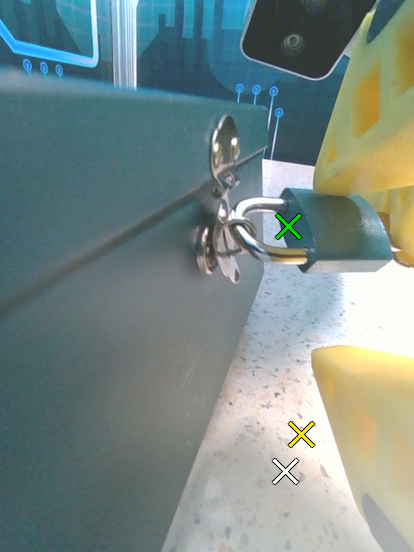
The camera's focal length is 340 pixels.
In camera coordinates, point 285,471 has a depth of ten centimetres.
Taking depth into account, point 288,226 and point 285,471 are seven centimetres apart.
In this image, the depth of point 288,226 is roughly ten centimetres.
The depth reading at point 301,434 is eleven centimetres.
